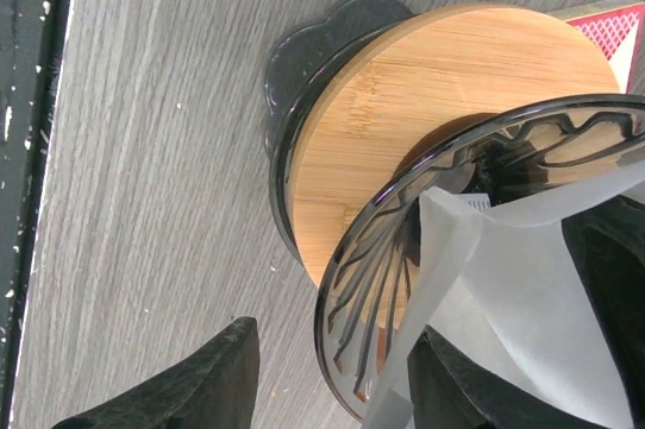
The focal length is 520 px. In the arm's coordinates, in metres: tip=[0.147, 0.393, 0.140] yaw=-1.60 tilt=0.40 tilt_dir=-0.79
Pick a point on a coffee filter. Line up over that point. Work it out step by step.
Coffee filter: at (523, 301)
Spot straight below the gripper: (329, 328)
Gap right in the picture: about 0.042 m
Gap up in the picture: about 0.021 m
Picture right, in the arm's axes = (cos(yaw), sin(yaw)) = (cos(-1.60), sin(-1.60)) = (-0.029, -1.000)
Picture up, in the arm's axes = (-sin(yaw), cos(yaw)) = (1.000, -0.029)
Move = gap right * picture right + gap up * picture up = 0.042 * (-0.029, -1.000) + 0.021 * (1.000, -0.029) = (0.020, -0.043) m
Target = tip + move = (0.147, 0.393) + (0.020, -0.043) = (0.167, 0.350) m
Distance to move = sqrt(0.020^2 + (-0.043)^2) = 0.047 m
Already lined up (within 0.02 m)? 0.047 >= 0.02, so no
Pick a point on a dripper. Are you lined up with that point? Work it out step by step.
Dripper: at (379, 265)
Spot straight below the gripper: (329, 328)
Gap right in the picture: about 0.017 m
Gap up in the picture: about 0.016 m
Picture right, in the arm's axes = (cos(yaw), sin(yaw)) = (cos(-1.60), sin(-1.60)) = (-0.029, -1.000)
Picture up, in the arm's axes = (-sin(yaw), cos(yaw)) = (1.000, -0.029)
Move = gap right * picture right + gap up * picture up = 0.017 * (-0.029, -1.000) + 0.016 * (1.000, -0.029) = (0.016, -0.017) m
Target = tip + move = (0.147, 0.393) + (0.016, -0.017) = (0.163, 0.376) m
Distance to move = sqrt(0.016^2 + (-0.017)^2) = 0.023 m
Lined up (within 0.02 m)? 0.023 >= 0.02, so no
